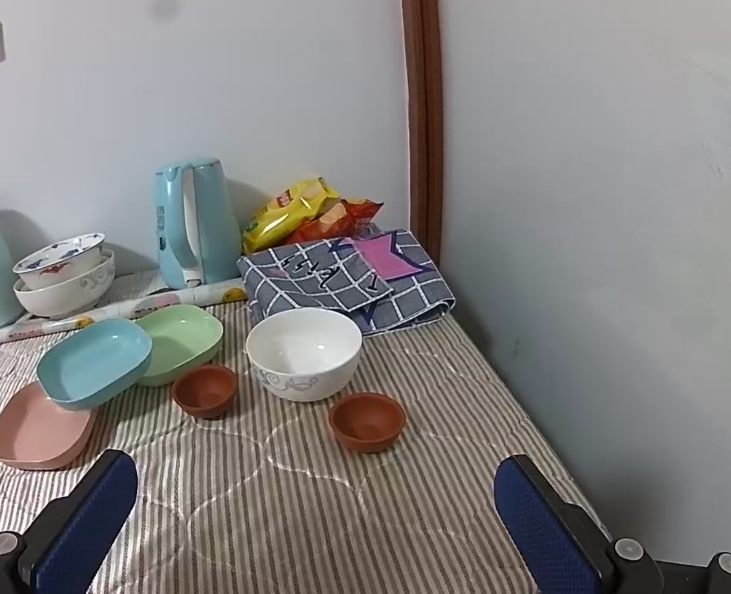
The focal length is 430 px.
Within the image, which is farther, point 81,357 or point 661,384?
point 81,357

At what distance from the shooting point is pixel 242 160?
2.348 ft

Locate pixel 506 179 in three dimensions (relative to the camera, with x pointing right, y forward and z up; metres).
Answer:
(0.211, 0.592, 0.176)

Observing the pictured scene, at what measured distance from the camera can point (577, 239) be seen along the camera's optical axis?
46.7cm

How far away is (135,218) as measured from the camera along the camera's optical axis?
0.691 meters

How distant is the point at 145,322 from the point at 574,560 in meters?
0.578

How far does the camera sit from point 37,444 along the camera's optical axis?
346mm

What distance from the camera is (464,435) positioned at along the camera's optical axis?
39.7 centimetres

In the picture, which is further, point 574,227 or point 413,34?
point 413,34

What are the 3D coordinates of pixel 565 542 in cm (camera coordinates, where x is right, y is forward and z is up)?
(4.3, 7.1, -4.9)

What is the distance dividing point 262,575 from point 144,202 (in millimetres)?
659

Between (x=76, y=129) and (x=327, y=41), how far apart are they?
18.58 inches

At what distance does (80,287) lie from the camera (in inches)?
21.34

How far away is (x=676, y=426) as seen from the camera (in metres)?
0.332

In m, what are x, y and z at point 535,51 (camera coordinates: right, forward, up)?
(0.223, 0.445, 0.314)

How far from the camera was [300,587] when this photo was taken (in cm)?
25.9

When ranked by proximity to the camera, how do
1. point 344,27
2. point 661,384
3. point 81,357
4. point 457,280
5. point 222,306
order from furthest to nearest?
point 457,280 > point 344,27 > point 222,306 > point 81,357 > point 661,384

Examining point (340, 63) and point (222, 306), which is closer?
point (222, 306)

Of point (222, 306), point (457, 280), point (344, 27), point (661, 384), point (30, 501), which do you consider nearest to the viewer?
point (30, 501)

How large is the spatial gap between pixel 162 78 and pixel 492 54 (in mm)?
533

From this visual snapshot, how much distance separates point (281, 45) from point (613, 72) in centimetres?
54.0

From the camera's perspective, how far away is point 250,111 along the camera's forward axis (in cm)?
68.0

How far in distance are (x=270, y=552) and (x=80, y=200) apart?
68.8 cm
